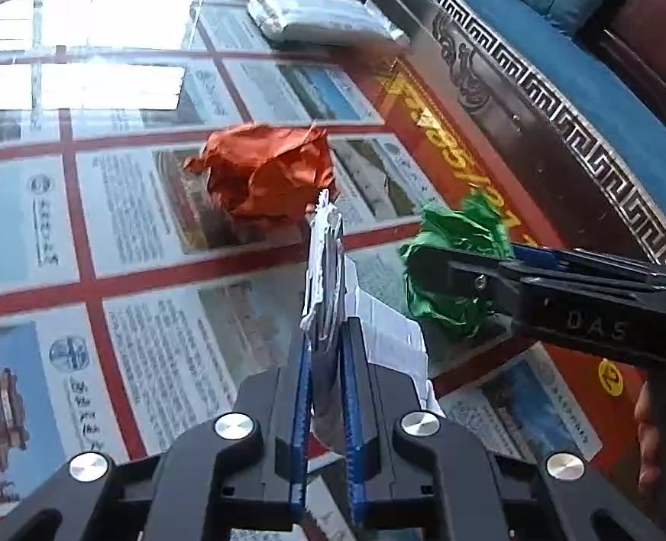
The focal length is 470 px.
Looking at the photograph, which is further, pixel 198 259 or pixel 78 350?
pixel 198 259

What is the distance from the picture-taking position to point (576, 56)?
1.033 metres

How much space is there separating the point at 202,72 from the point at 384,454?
0.262 m

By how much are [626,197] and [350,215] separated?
0.684 meters

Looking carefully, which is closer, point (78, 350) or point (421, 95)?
point (78, 350)

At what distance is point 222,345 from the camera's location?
174 mm

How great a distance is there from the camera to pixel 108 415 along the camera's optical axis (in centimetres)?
14.1

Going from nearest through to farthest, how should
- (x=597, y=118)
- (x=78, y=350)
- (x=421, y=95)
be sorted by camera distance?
(x=78, y=350)
(x=421, y=95)
(x=597, y=118)

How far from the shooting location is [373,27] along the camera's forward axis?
1.171ft

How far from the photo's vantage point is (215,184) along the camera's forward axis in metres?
0.190

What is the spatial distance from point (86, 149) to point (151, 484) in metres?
0.181

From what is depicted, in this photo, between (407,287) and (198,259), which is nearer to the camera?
(198,259)

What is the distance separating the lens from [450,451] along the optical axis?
0.072 metres

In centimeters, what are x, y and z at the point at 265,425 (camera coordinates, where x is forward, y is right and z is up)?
(8.5, -1.2, -2.9)

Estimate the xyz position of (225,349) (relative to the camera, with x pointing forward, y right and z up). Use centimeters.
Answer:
(17.4, -4.0, -3.0)

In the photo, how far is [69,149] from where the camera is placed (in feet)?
0.641

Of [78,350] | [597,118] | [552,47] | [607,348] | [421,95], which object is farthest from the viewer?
[552,47]

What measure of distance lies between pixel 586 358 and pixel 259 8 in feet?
1.132

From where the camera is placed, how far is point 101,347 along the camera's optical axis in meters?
0.153

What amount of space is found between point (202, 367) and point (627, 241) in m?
0.368

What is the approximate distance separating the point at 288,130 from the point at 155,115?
82 millimetres

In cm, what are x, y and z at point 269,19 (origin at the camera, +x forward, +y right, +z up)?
(31.9, -4.9, 18.9)

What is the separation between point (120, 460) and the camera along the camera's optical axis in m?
0.134
